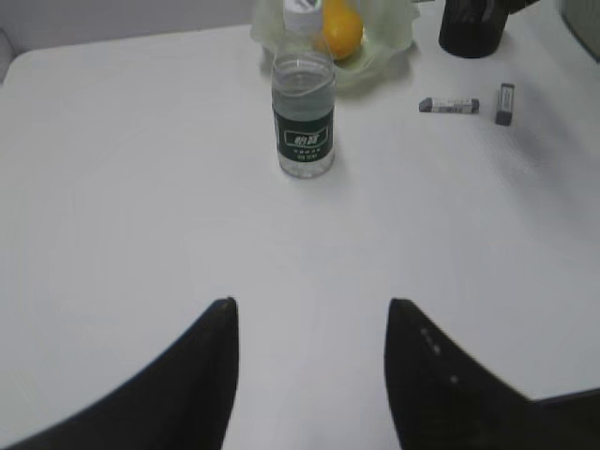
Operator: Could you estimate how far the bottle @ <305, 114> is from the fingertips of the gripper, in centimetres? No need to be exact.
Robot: About 32 cm.
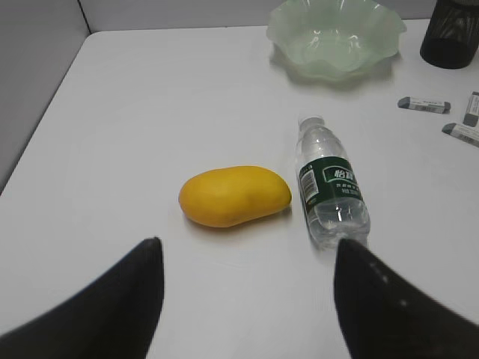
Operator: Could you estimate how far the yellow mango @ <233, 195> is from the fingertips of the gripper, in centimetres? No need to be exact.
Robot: About 25 cm.
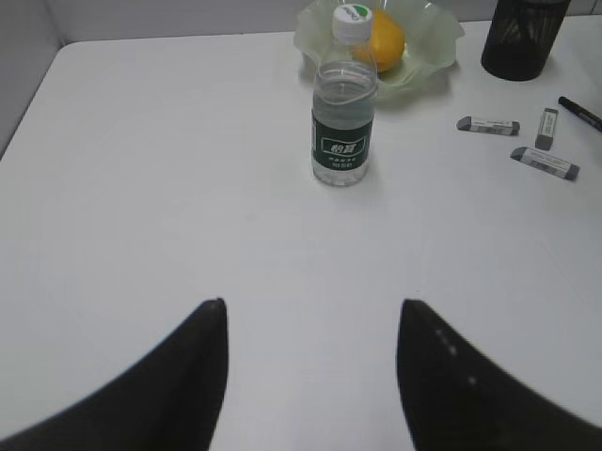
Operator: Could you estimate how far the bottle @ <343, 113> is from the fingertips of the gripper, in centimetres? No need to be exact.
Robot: About 32 cm.
